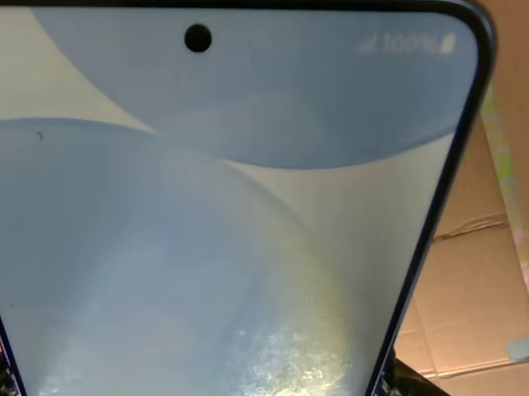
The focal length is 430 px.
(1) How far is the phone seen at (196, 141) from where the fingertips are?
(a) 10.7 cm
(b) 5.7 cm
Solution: (b) 5.7 cm
